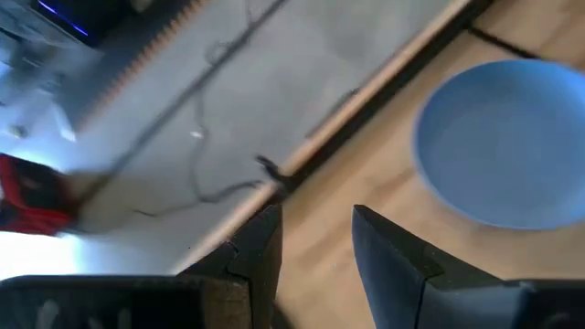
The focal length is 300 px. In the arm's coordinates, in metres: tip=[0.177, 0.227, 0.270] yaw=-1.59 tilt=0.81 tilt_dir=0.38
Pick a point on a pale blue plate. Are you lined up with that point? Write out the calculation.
Pale blue plate: pixel (498, 145)
Spot straight below the gripper: (392, 264)
Error right in the image ≈ 0.137 m
Error up in the image ≈ 0.129 m
Image right, in the arm's axes = (cos(yaw), sin(yaw)) = (cos(-1.59), sin(-1.59)) = (-0.019, -1.000)
Image up, in the arm's axes = (-sin(yaw), cos(yaw)) = (1.000, -0.019)
Move = error right × image right + error up × image up = 0.137 × (-0.019, -1.000) + 0.129 × (1.000, -0.019) = (0.126, -0.139) m
Goal = tip + move = (0.177, 0.227) + (0.126, -0.139) = (0.303, 0.088) m
Distance to move = √(0.126² + (-0.139)²) = 0.188 m
Lined up (within 0.02 m)? 0.188 ≥ 0.02, so no
